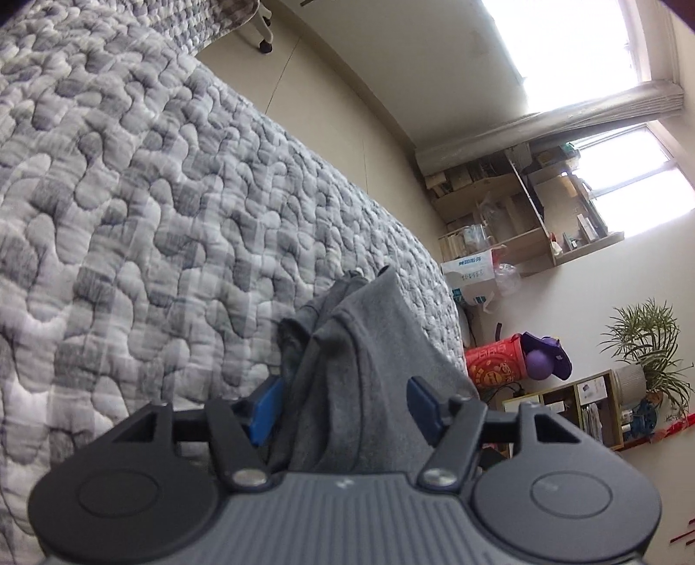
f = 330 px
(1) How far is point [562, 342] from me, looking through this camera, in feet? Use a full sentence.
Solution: The z-distance from the camera to point [562, 342] is 5.0 feet.
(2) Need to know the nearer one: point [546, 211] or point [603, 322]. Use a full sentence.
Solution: For point [546, 211] versus point [603, 322], closer to the camera is point [603, 322].
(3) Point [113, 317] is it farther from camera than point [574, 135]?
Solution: no
